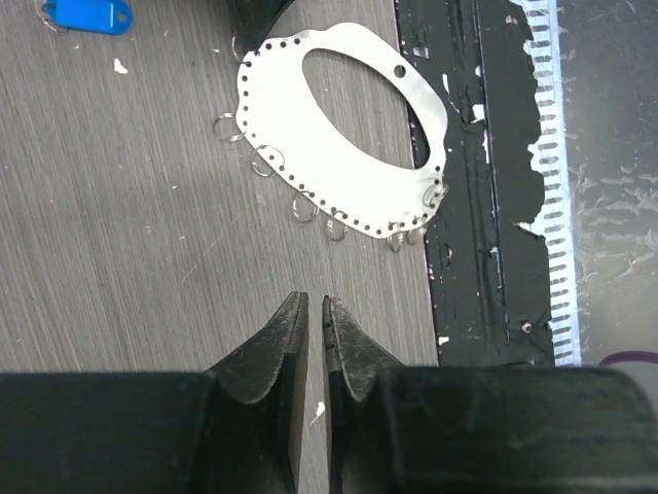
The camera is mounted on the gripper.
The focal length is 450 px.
What depth does the camera see the surface at (514, 274) at?
Answer:
approximately 0.360 m
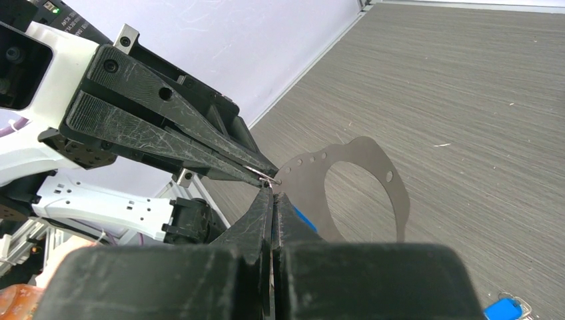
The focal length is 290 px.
What depth does the camera see the surface at (392, 159) at?
Answer:
approximately 0.519 m
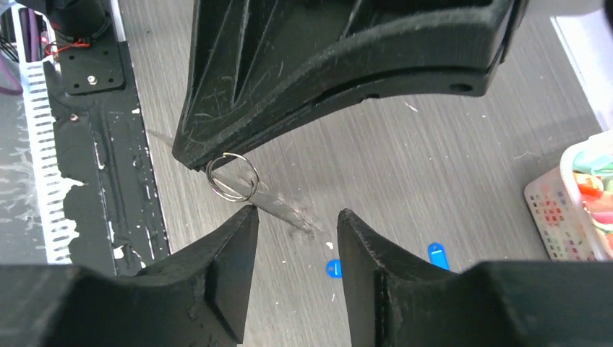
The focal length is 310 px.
What depth does the camera see the surface at (302, 291) at?
Answer:
approximately 0.389 m
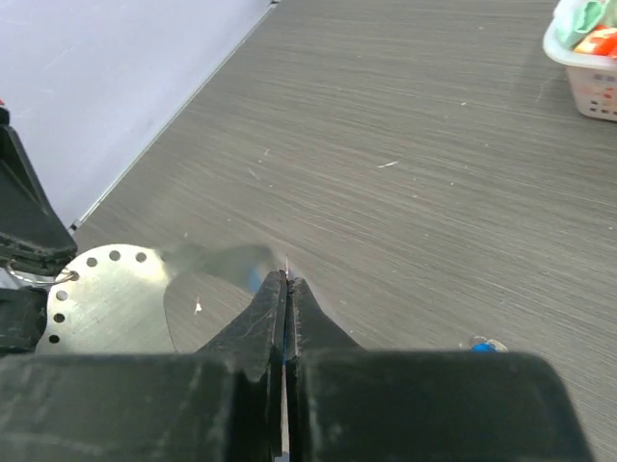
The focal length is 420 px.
What depth does the camera see the surface at (417, 303) at?
Answer:
approximately 0.415 m
